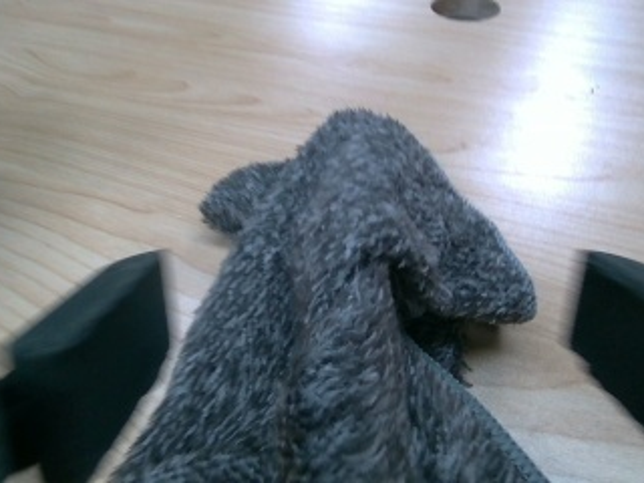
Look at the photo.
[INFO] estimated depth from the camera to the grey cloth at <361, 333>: 8.1 cm
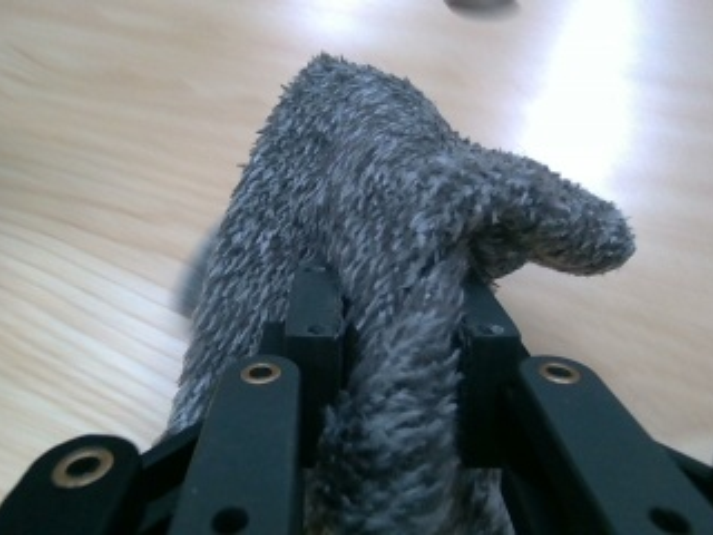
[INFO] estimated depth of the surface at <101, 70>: 29.1 cm
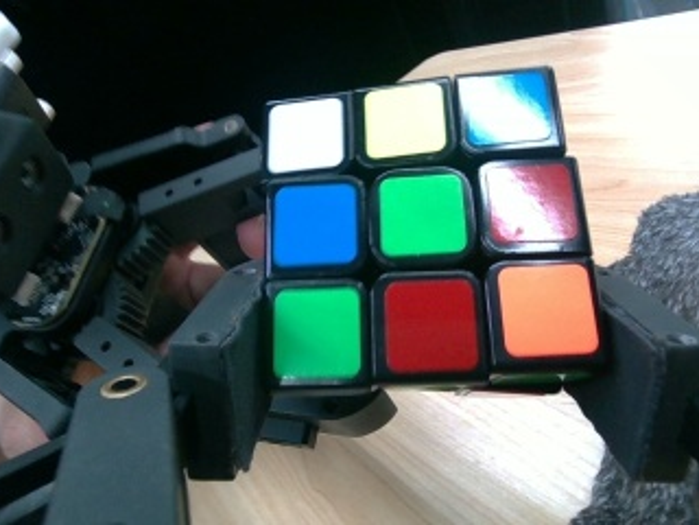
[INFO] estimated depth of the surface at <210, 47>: 101.4 cm
